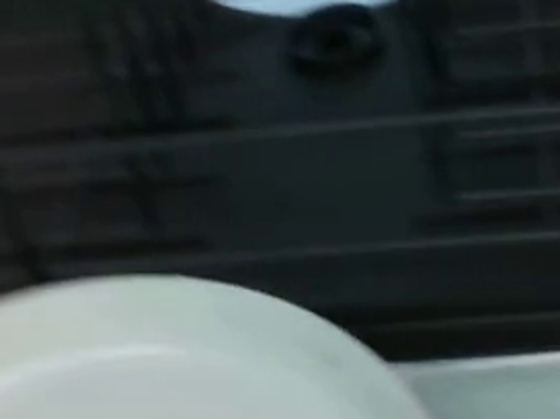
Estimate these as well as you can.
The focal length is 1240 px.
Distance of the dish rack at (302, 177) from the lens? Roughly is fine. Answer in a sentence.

Its depth is about 36 cm.

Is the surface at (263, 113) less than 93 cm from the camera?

yes

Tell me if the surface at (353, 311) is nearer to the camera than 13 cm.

no

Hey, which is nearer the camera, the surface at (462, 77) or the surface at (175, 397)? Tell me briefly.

Should be the surface at (175, 397).

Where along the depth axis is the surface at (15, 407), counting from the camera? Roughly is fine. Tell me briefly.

31 cm or so.

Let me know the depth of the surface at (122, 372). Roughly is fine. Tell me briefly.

31 cm from the camera.

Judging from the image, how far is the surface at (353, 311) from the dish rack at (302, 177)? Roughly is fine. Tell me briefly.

Just about 6 cm.

